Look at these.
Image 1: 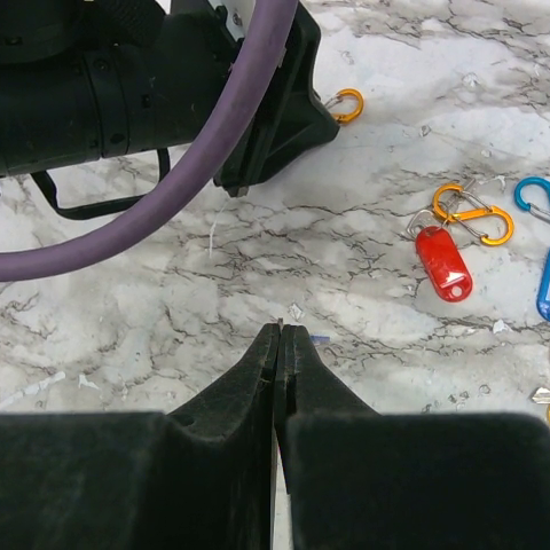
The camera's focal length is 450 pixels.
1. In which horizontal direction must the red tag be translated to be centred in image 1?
Left
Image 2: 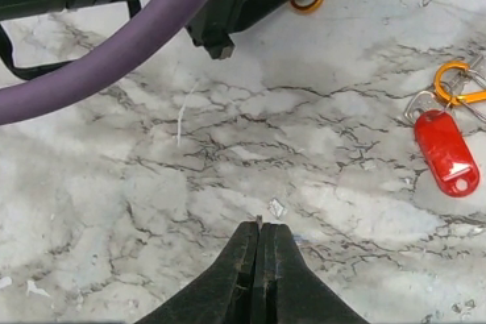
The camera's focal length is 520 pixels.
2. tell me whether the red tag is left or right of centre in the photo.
Right
